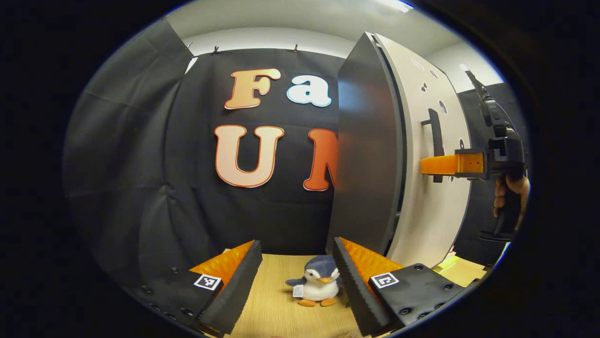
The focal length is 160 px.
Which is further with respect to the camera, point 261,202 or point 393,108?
point 261,202

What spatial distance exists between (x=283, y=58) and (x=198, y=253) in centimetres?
136.2

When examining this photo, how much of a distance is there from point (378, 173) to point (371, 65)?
0.32 meters

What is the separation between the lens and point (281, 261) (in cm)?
59.1

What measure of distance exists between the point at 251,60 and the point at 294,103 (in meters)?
0.46

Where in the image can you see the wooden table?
(276, 306)

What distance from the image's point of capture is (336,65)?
77.2cm

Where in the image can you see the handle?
(435, 139)

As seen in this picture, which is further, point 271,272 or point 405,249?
point 271,272

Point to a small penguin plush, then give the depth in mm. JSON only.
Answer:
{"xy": [318, 286], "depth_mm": 305}

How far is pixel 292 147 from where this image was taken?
2.205 ft

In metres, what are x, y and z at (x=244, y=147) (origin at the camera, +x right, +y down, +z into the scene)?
(-0.246, -0.110, 0.655)

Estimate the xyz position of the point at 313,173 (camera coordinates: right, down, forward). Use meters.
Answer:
(0.057, 0.020, 0.664)

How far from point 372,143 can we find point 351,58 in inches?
15.63

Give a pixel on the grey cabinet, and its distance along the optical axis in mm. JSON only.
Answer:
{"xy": [367, 154], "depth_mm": 359}

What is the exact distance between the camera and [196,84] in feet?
1.98

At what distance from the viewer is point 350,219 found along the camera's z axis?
411 millimetres

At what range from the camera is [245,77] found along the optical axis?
0.67m

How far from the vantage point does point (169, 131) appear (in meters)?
0.55

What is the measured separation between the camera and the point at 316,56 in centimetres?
75.2

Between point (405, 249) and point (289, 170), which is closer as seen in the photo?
point (405, 249)
